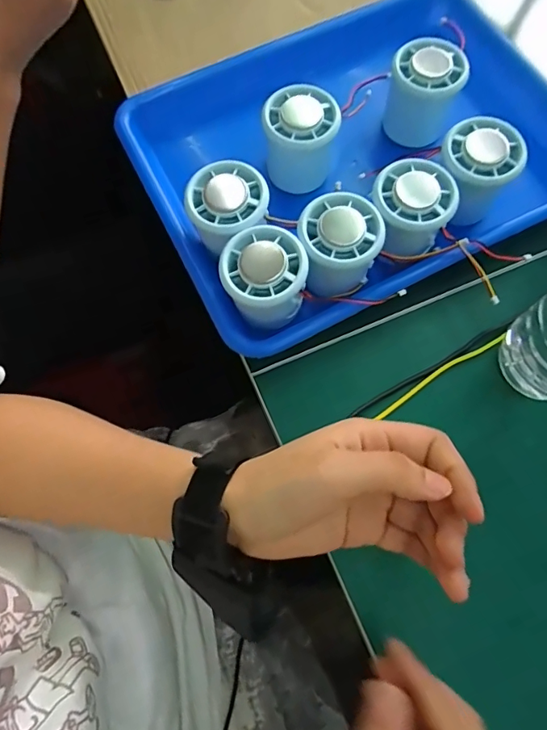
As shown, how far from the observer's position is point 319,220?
31.1 cm

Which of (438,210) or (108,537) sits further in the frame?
(108,537)

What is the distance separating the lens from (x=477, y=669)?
1.113 feet

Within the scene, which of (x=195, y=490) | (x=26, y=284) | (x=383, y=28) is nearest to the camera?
(x=195, y=490)

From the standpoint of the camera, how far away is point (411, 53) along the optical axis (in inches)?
13.93

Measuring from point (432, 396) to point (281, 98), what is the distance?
24.1 cm

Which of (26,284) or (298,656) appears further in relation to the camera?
(26,284)

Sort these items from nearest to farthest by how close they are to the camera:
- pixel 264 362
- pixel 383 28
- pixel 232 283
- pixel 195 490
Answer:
1. pixel 195 490
2. pixel 232 283
3. pixel 264 362
4. pixel 383 28

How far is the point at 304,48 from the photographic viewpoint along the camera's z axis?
408 mm

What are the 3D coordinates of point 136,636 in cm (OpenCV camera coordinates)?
(-10.1, 20.0, 34.5)

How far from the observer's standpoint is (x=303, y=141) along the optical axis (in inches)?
13.08

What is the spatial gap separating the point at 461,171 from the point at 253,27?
0.290 meters

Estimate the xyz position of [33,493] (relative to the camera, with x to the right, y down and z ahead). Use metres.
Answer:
(-0.156, 0.084, 0.304)

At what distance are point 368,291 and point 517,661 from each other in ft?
0.923

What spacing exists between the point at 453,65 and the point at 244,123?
182mm

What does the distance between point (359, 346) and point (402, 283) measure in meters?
0.056

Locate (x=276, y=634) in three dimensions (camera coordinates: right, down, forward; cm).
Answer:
(0.3, 27.1, 47.1)

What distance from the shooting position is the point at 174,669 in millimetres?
383

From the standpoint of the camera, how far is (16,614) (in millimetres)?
245

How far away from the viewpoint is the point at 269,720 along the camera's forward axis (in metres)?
0.407

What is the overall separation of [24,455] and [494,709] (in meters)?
0.361

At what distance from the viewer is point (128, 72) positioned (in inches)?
18.34
